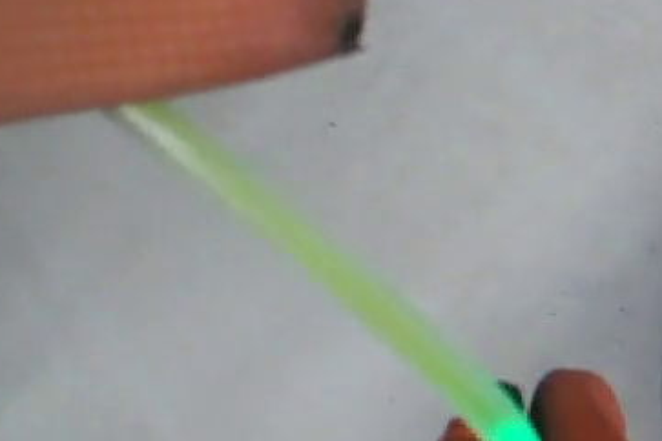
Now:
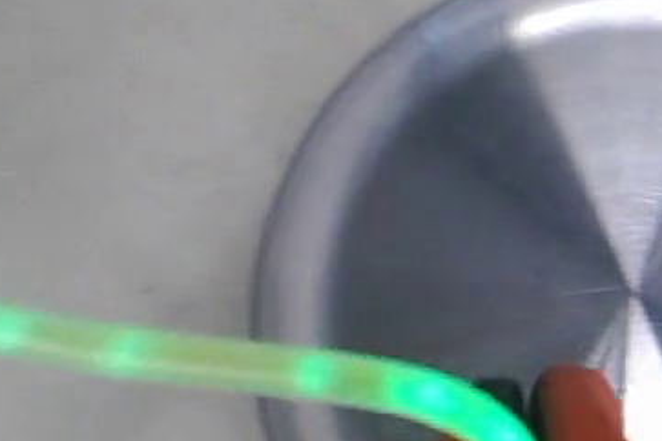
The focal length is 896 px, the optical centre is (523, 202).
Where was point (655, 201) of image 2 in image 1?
out of view
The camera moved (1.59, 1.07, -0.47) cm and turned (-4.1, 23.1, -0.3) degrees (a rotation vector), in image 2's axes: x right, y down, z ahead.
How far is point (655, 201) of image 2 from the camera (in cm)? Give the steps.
Match in image 1: out of view, so can't triangulate
Depth ~ 32.1 cm
